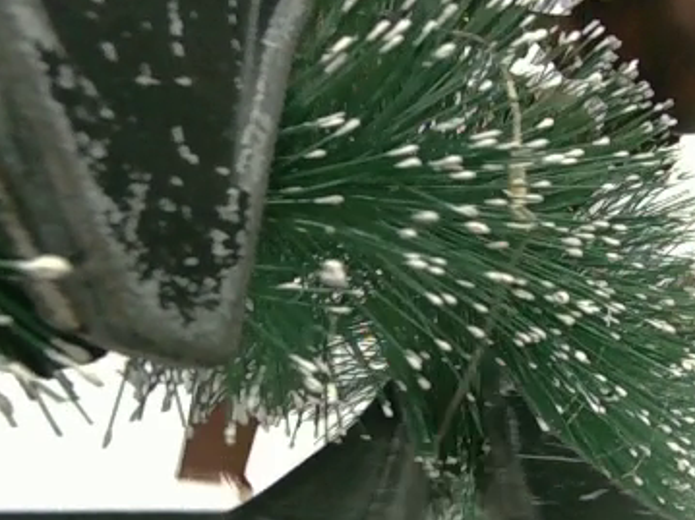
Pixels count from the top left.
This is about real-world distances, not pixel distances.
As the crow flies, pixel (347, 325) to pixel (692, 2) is 8.4 cm.
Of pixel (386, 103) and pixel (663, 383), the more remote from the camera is pixel (663, 383).
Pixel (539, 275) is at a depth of 11.4 cm.
